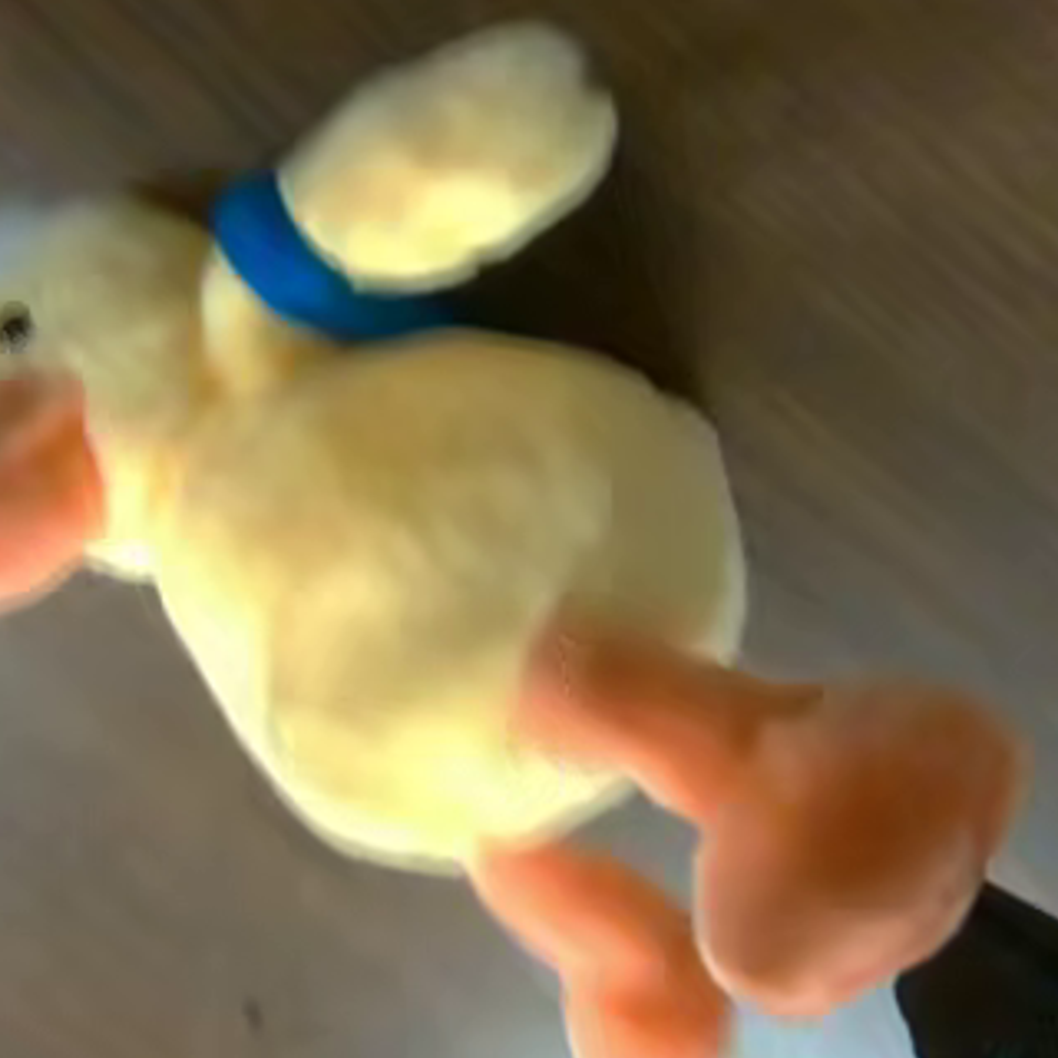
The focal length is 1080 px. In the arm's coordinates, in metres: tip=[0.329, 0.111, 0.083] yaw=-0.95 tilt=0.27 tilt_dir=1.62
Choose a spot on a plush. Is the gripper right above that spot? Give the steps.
Plush: at (411, 500)
Going straight down, the gripper lands at: (448, 789)
Error right in the picture ~ -0.007 m
Error up in the picture ~ 0.031 m
Picture right, in the arm's axes = (cos(yaw), sin(yaw)) = (cos(-0.95), sin(-0.95)) = (0.582, -0.813)
Picture up, in the arm's axes = (-sin(yaw), cos(yaw)) = (0.813, 0.582)
Move = error right * picture right + error up * picture up = -0.007 * (0.582, -0.813) + 0.031 * (0.813, 0.582) = (0.021, 0.024) m
Goal = tip + move = (0.329, 0.111) + (0.021, 0.024) = (0.350, 0.135) m
Distance to move = sqrt(0.021**2 + 0.024**2) = 0.032 m
Lined up (within 0.02 m)? 0.032 >= 0.02, so no
